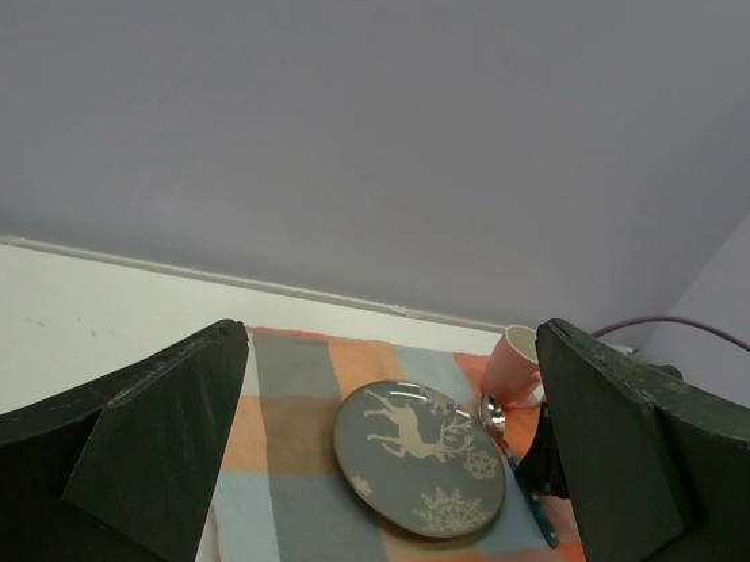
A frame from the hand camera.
Q: 9.9 cm wide hole, the plate pass or not
True or false?
A: False.
Q: Please tell me the depth of the plate as seen from the camera. A rough figure will do.
A: 61 cm.
